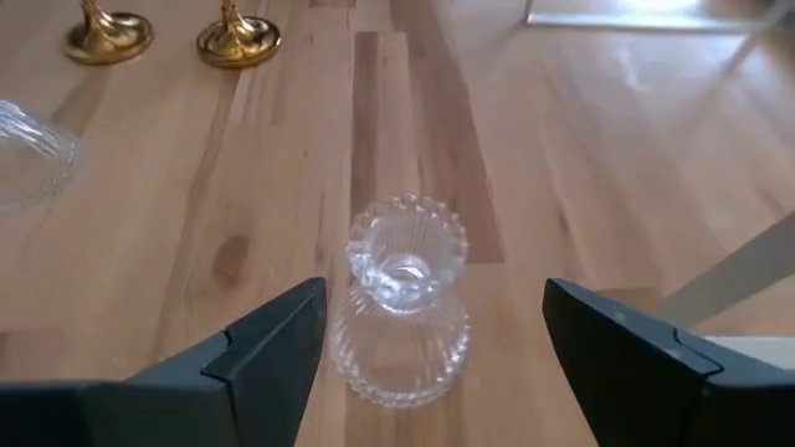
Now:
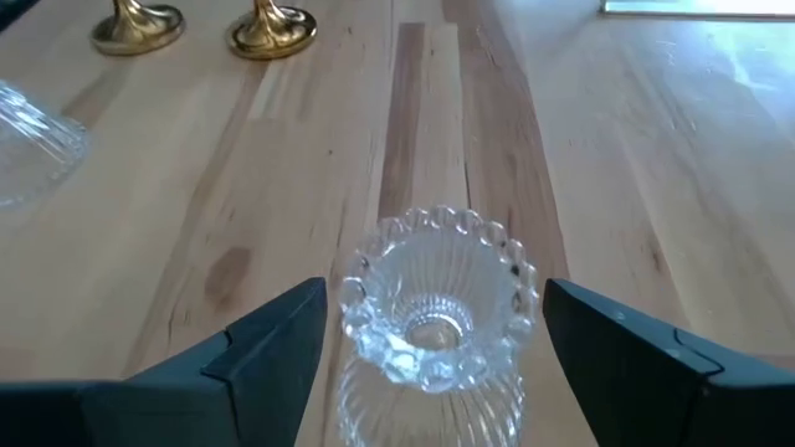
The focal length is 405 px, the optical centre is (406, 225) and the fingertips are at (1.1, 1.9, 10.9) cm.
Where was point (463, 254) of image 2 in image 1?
[421, 225]
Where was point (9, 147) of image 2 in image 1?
[7, 153]
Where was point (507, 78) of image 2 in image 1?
[448, 82]
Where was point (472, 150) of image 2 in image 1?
[423, 146]
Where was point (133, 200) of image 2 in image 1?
[136, 200]
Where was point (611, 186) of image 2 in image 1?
[532, 172]
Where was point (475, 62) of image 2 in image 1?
[421, 68]
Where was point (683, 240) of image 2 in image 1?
[583, 211]
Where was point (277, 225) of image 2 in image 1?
[267, 215]
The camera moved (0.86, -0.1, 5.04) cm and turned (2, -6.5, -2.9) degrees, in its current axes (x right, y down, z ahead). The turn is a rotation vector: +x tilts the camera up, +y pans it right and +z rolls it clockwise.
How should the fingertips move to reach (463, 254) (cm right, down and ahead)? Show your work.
Same point in image 1: (421, 225)
Lens distortion: small
Without the rotation = (421, 225) rotated by (-2, 6.5, 2.9) degrees = (467, 241)
Disparity in y = 241 − 254 = -13 px
Pixels from centre = 241 − 225 = 16 px
Depth = (focal length × move down − pixels from centre × move ahead) / disparity = (405 × (-0.1) − 16 × 5.04) / (-13) = (-40.5 − 80.64) / (-13) = -121.14 / (-13) = 9.3 cm
Right of the camera = (x − centre x) × depth / focal length = (463 − 406) × 9.3 / 405 = 1.3 cm
Down from the camera = (y − centre y) × depth / focal length = (254 − 225) × 9.3 / 405 = 0.7 cm
From the fingertips = (right, down, depth) − fingertips = (1.3, 0.7, 9.3) − (1.1, 1.9, 10.9) = (0.2, -1.2, -1.6) cm
Between the fingers? maybe
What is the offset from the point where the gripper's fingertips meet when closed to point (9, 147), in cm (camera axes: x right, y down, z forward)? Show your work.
Same point in image 1: (7, 153)
Lens distortion: small
Without the rotation = (7, 153) rotated by (-2, 6.5, 2.9) degrees = (94, 157)
Disparity in x = 94 − 9 = 85 px
Pixels from centre = 94 − 406 = -312 px
Depth = (focal length × move right − pixels from centre × move ahead) / disparity = (405 × 0.86 − (-312) × 5.04) / 85 = (348.3 − (-1572.48)) / 85 = 1920.78 / 85 = 22.6 cm
Right of the camera ≈ -22.5 cm
Down from the camera ≈ -4.4 cm
From the fingertips = (right, down, depth) − fingertips = (-22.5, -4.4, 22.6) − (1.1, 1.9, 10.9) = (-23.6, -6.3, 11.7) cm
Between the fingers? no
